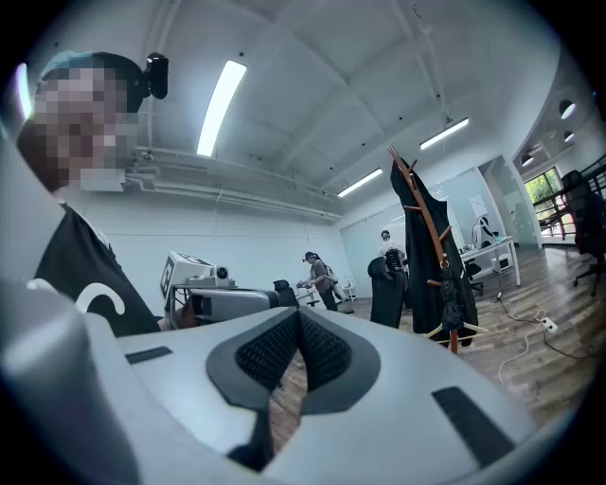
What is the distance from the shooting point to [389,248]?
2.73 m

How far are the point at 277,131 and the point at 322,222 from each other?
3.08 metres

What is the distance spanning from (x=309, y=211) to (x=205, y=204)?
2613 millimetres

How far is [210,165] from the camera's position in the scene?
90.07 inches

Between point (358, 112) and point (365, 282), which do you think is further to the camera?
point (365, 282)

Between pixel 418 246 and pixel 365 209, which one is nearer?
pixel 418 246

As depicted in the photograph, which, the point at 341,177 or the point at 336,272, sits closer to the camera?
the point at 341,177

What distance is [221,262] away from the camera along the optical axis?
2.49 m

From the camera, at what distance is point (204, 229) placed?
246.3 cm

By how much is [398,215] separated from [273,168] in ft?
11.56

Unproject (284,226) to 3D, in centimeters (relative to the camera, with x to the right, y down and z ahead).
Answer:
(-47.9, -34.3, 373.7)

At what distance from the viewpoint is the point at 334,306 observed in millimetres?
2636

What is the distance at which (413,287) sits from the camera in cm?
63.2

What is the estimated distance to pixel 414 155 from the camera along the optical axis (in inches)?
118.52

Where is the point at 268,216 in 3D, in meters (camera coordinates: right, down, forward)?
(-0.862, -0.590, 3.520)

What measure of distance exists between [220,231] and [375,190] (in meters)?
4.32

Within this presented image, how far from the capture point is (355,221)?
449.2 cm
